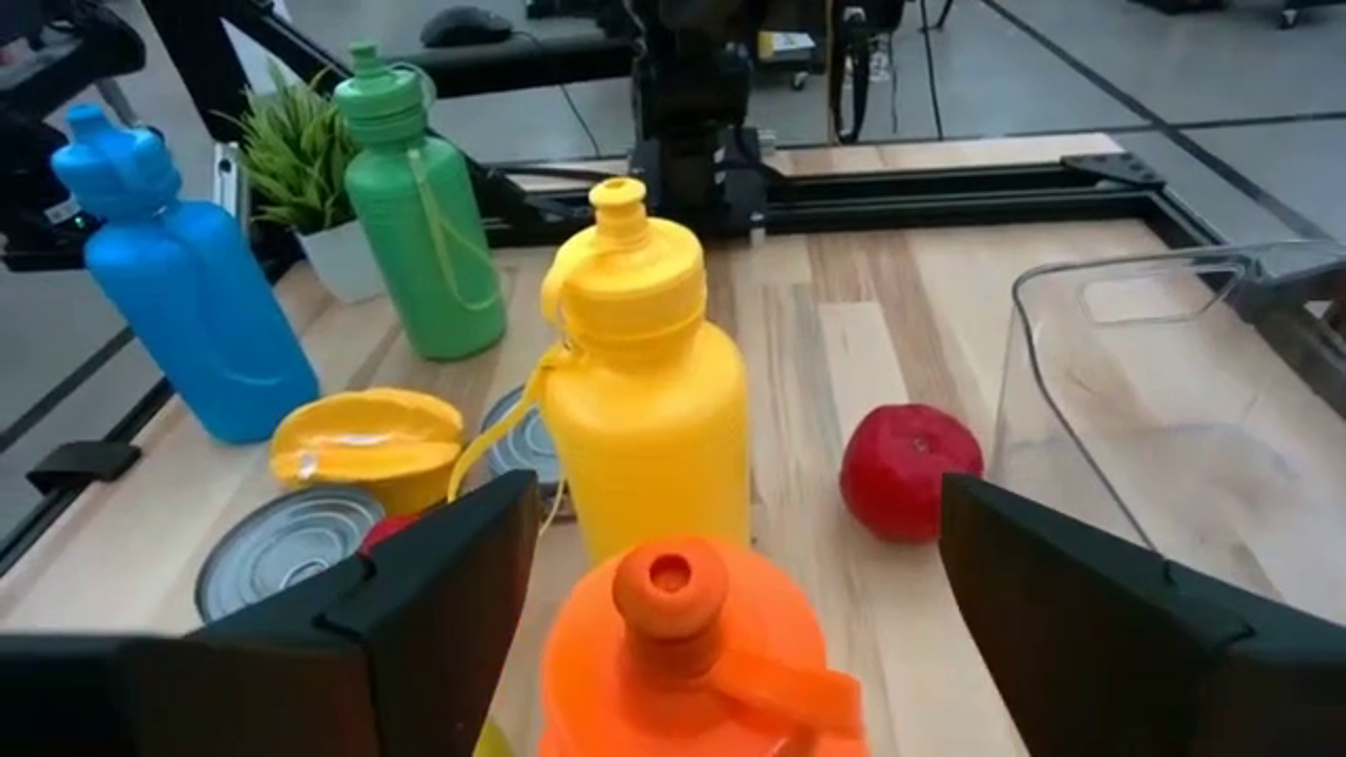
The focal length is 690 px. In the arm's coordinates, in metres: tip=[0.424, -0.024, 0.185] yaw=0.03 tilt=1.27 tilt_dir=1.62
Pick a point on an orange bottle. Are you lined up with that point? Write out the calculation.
Orange bottle: pixel (684, 640)
Where the gripper would land if it went straight down: (743, 557)
Error right in the image ≈ -0.010 m
Error up in the image ≈ -0.022 m
Image right, in the arm's axes = (cos(yaw), sin(yaw)) = (cos(0.03), sin(0.03)) = (1.000, 0.030)
Image up, in the arm's axes = (-sin(yaw), cos(yaw)) = (-0.030, 1.000)
Move = error right × image right + error up × image up = -0.010 × (1.000, 0.030) + (-0.022) × (-0.030, 1.000) = (-0.009, -0.022) m
Goal = tip + move = (0.424, -0.024) + (-0.009, -0.022) = (0.415, -0.046) m
Length of the move = √((-0.009)² + (-0.022)²) = 0.024 m
Lined up (within 0.02 m)? 0.024 ≥ 0.02, so no
